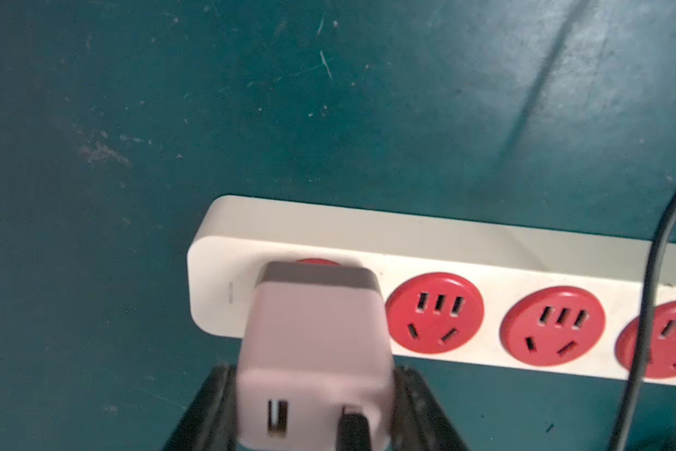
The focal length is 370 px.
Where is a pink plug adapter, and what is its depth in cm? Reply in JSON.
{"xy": [313, 372], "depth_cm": 8.7}
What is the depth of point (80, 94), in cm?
13.7
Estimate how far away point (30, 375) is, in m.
0.204
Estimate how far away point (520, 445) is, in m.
0.211
